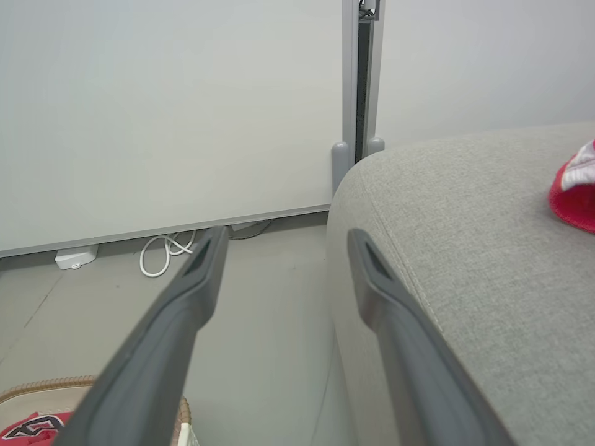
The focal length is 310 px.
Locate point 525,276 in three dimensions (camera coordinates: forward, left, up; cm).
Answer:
(18.9, -14.2, -3.4)

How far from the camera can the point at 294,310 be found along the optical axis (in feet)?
2.044

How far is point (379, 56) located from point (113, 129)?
550 mm

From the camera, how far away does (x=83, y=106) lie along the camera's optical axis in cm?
56.3

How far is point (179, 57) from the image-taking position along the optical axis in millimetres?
538

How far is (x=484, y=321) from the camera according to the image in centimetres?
17.8

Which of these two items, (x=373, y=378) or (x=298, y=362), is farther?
(x=298, y=362)

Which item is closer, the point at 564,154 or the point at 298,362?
the point at 564,154

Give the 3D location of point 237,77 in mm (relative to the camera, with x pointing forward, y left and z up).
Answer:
(571, 117, 279)

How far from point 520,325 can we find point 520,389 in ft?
0.116

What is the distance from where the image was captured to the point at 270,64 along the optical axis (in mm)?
565

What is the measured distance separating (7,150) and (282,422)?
0.752 metres

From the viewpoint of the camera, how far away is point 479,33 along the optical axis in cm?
56.6

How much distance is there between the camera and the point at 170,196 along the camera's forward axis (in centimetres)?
70.6

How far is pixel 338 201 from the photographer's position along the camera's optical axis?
397 millimetres

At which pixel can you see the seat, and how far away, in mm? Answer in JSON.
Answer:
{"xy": [484, 248], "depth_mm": 215}

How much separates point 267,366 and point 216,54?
570 mm

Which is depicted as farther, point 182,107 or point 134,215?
point 134,215
